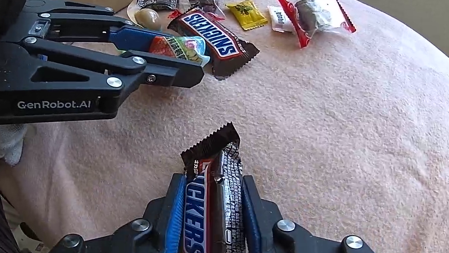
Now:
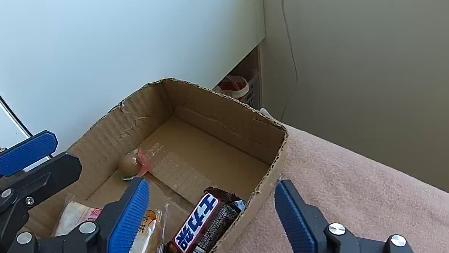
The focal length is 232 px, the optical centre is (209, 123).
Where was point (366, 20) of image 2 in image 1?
out of view
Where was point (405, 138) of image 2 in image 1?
hidden
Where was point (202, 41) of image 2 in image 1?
out of view
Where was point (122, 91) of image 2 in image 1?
out of view
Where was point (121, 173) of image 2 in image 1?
out of view
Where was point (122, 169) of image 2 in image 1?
out of view
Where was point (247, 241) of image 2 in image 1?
out of view
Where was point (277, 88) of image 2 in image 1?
out of view
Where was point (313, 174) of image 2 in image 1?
out of view
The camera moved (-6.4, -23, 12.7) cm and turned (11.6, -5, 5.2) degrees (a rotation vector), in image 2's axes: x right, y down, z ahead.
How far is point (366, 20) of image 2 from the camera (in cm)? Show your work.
Same point in image 1: out of view, so can't triangulate
Estimated depth ≈ 41.0 cm
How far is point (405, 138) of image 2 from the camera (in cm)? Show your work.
Same point in image 1: hidden, so can't triangulate
Estimated depth ≈ 50.0 cm
